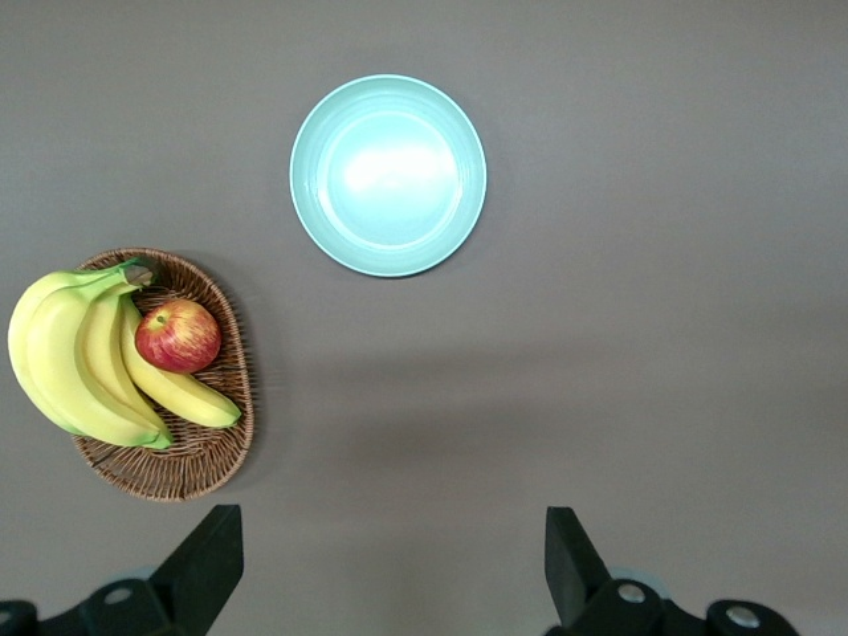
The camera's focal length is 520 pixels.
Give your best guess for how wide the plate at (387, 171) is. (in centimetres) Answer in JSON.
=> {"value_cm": 19.7}
